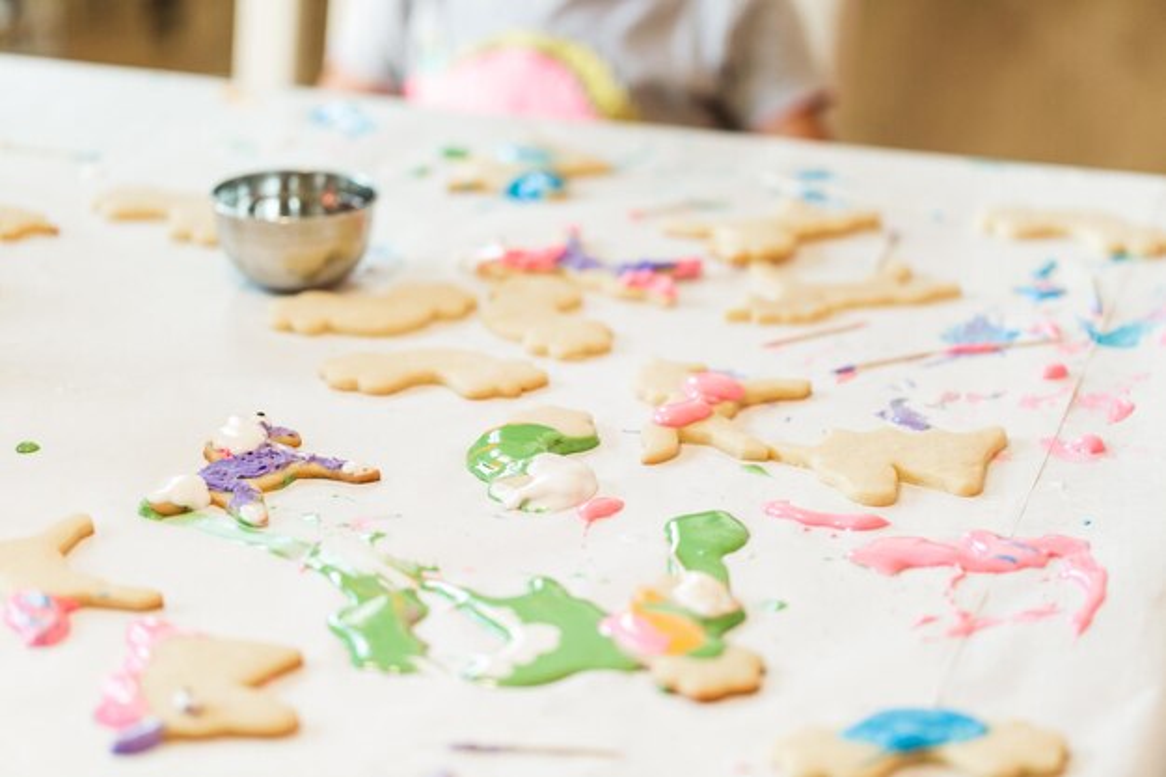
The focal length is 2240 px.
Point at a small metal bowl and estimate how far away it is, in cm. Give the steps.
Location: (295, 226)
Endpoints: (218, 224), (367, 228)
Size in the image = sqrt((367 - 218)**2 + (228 - 224)**2) = 149 px
Physical size ~ 7.1 cm
Distance = focal length * physical size / size in the image = 2240 * 7.1 / 149 = 106.7 cm
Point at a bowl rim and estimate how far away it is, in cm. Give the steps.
Location: (293, 172)
Endpoints: (211, 198), (377, 192)
Size in the image = sqrt((377 - 211)**2 + (198 - 192)**2) = 166 px
Physical size ~ 7.8 cm
Distance = focal length * physical size / size in the image = 2240 * 7.8 / 166 = 105.3 cm
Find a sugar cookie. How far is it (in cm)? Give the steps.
Location: (898, 461)
Endpoints: (773, 457), (1006, 446)
Size in the image = sqrt((1006 - 773)**2 + (457 - 446)**2) = 233 px
Physical size ~ 9.4 cm
Distance = focal length * physical size / size in the image = 2240 * 9.4 / 233 = 90.4 cm
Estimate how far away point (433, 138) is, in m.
1.354
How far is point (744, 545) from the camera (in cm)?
84.3
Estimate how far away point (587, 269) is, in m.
1.128
